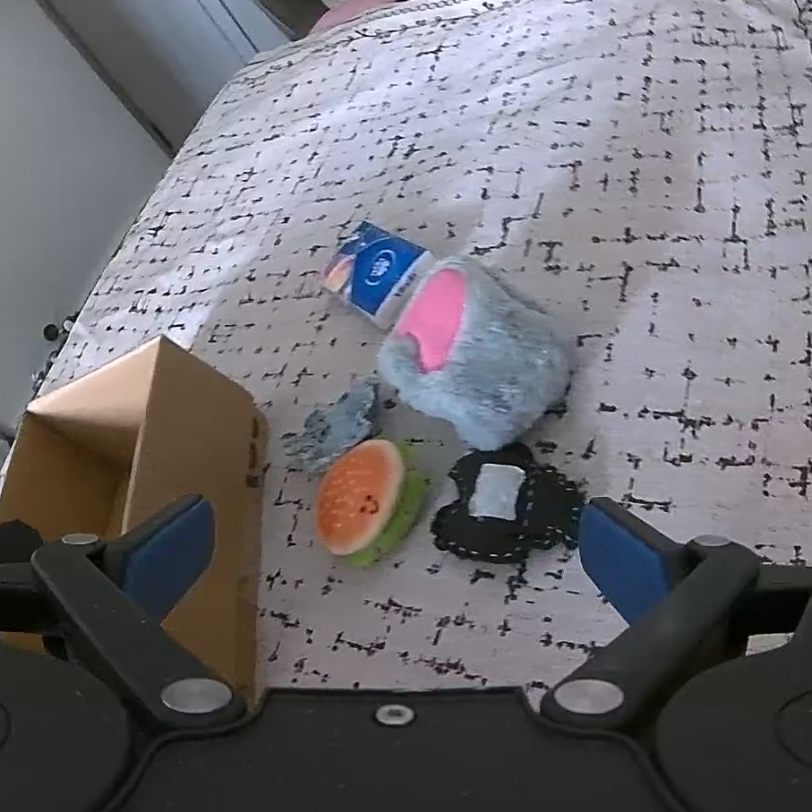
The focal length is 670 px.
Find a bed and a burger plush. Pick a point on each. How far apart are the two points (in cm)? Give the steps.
Bed: pixel (689, 183), depth ≈ 35.3 cm
Burger plush: pixel (363, 500), depth ≈ 30.3 cm
Offset across the image ≈ 24.8 cm
Depth offset = 35.3 - 30.3 = 5.0 cm
Distance = √(offset across the image² + depth offset²) = √(24.8² + 5.0²) = 25.3 cm
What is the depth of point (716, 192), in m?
0.342
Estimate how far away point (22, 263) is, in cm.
147.0
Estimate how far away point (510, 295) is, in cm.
31.1
